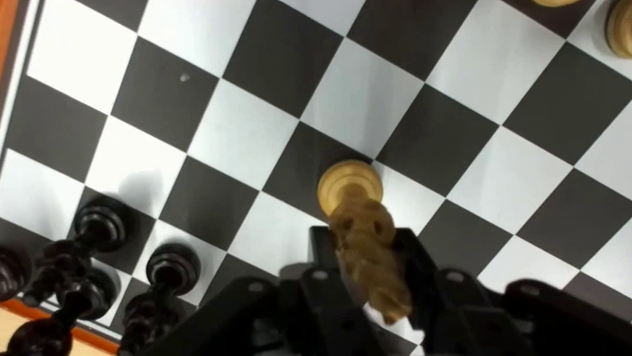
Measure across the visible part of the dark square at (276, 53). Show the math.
Actual size: about 3.8 cm
Edges: (241, 34), (321, 77)
Apparent size = sqrt((321 - 241)^2 + (77 - 34)^2) = 91 px
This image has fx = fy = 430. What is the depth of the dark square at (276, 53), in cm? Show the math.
Distance from the camera = focal length * actual size / apparent size = 430 * 3.8 / 91 = 18.0 cm
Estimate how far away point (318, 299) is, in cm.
11.4
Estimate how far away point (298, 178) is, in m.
0.20
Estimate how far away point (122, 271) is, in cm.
23.5
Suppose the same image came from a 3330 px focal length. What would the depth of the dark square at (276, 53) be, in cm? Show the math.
Distance from the camera = focal length * actual size / apparent size = 3330 * 3.8 / 91 = 139.1 cm
